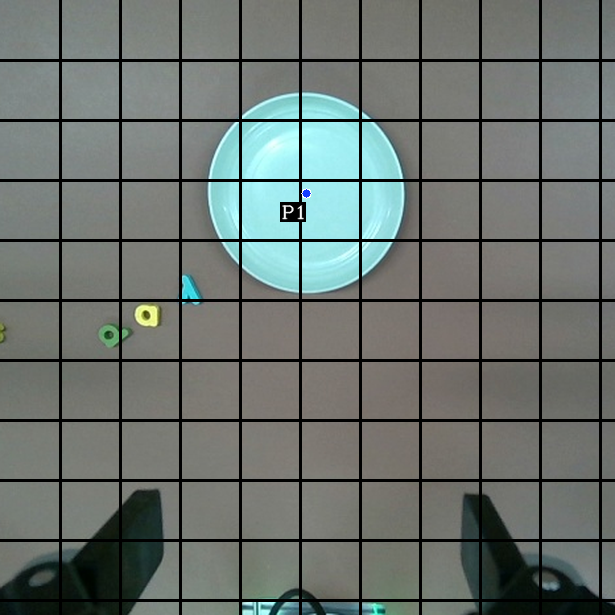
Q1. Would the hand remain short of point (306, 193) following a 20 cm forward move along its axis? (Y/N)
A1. Y.

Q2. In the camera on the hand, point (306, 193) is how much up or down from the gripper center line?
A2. Up by 14.7 cm.

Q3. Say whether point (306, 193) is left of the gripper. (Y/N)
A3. Y.

